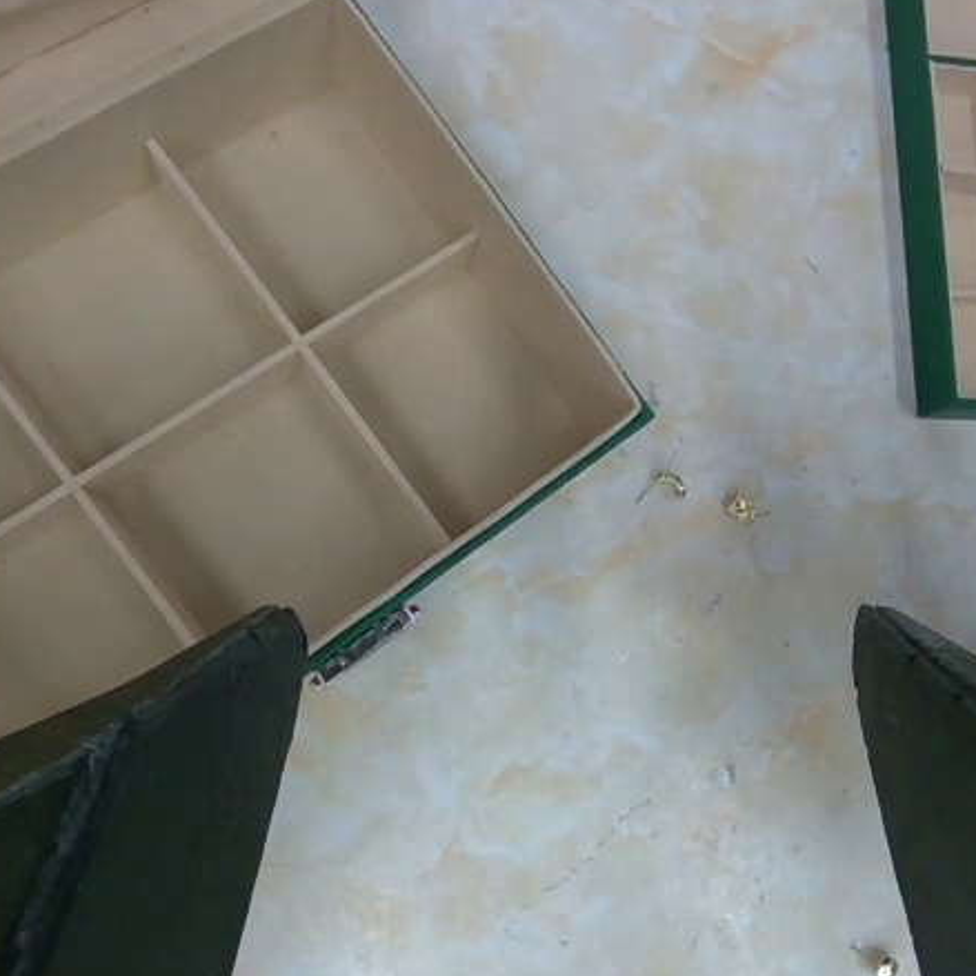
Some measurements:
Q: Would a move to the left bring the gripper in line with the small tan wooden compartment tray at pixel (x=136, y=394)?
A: Yes
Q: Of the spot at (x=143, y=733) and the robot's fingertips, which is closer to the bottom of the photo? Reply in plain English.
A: The spot at (x=143, y=733) is closer to the bottom edge than the robot's fingertips.
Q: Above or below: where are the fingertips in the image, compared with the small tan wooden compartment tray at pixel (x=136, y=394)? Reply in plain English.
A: In the image, the fingertips are below the small tan wooden compartment tray at pixel (x=136, y=394).
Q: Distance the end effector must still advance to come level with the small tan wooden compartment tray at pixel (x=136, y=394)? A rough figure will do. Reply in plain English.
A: Projected onto the approach axis, the distance from the fingertips to the small tan wooden compartment tray at pixel (x=136, y=394) comes to 153mm.
